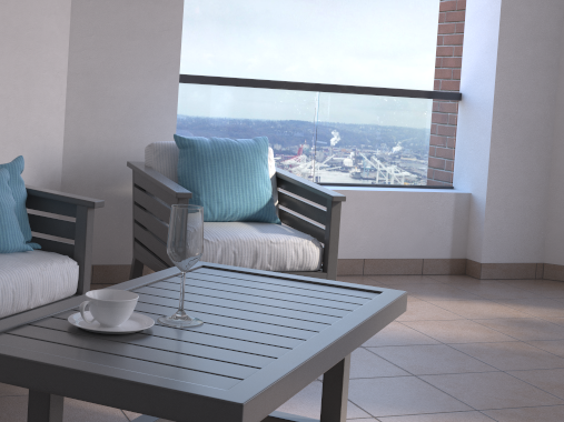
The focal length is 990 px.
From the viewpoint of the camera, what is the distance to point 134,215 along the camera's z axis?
475cm

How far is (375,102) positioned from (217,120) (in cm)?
102

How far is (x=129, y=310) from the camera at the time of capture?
90.1 inches

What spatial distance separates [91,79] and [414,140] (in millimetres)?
2156

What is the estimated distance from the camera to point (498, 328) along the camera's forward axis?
4.76 metres

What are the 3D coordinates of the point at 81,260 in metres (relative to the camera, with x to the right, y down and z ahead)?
(-0.74, 0.18, 3.64)

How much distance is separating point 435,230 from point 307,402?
278 centimetres

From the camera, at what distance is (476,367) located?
404 cm

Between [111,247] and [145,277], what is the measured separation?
2.18 meters

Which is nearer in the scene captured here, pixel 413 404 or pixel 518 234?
pixel 413 404

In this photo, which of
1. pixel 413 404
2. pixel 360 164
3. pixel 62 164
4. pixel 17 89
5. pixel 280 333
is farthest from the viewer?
pixel 360 164

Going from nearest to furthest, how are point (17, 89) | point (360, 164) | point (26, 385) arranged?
point (26, 385), point (17, 89), point (360, 164)

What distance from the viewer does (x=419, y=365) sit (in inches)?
157

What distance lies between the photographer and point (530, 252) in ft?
20.1

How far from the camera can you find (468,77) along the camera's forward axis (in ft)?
20.0

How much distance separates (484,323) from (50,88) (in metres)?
2.37

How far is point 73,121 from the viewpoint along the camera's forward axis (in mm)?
4862

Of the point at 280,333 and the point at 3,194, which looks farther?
the point at 3,194

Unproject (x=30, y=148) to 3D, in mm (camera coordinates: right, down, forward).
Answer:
(-1190, -296, 4597)

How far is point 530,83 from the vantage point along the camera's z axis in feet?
19.5

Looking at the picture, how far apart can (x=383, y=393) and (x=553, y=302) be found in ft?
7.20

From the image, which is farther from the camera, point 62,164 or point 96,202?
point 62,164

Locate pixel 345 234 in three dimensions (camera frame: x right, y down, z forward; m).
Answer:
(0.36, 0.13, 5.76)
